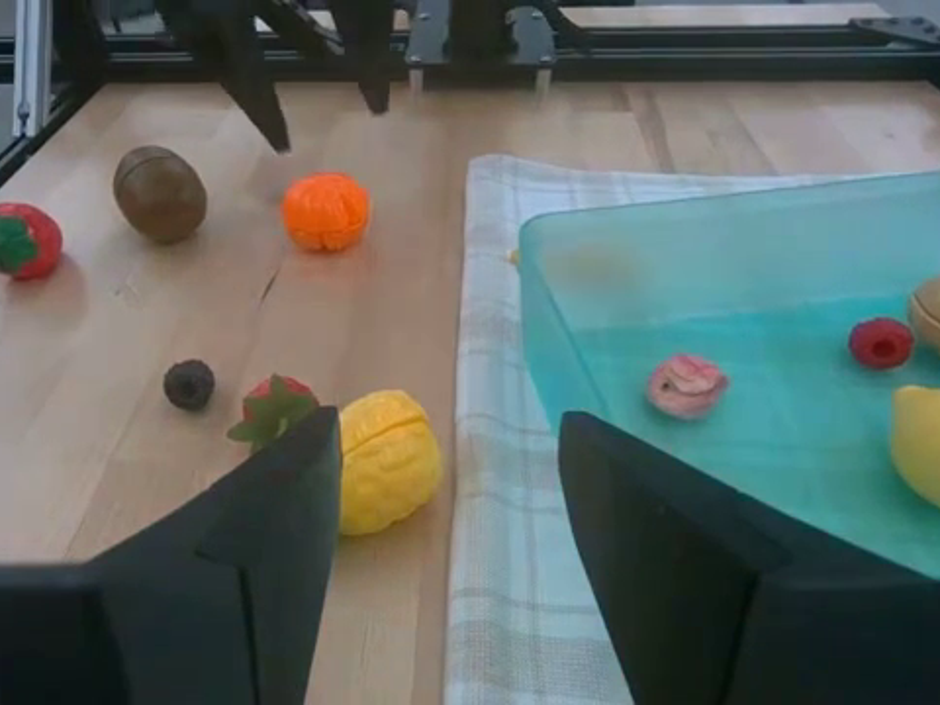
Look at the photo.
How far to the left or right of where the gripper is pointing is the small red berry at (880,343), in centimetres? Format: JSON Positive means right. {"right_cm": 21.4}
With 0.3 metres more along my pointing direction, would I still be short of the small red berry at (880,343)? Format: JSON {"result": false}
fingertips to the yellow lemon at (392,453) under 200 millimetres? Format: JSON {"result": true}
